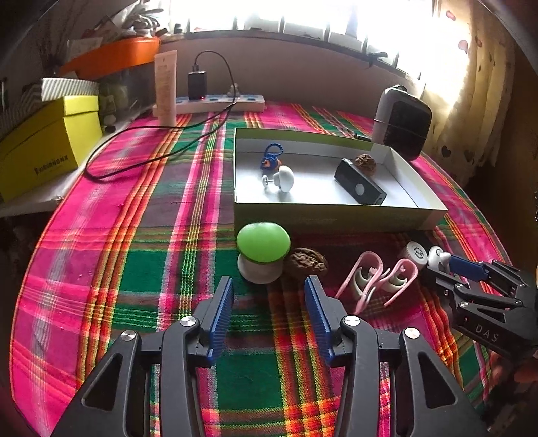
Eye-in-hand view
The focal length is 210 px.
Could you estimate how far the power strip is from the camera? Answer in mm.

It's 370 mm away.

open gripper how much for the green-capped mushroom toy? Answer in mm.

roughly 29 mm

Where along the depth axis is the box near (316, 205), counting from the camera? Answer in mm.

Maybe 147 mm.

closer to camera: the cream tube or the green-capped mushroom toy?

Pretty sure it's the green-capped mushroom toy.

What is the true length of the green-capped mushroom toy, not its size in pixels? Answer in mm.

Around 42 mm long.

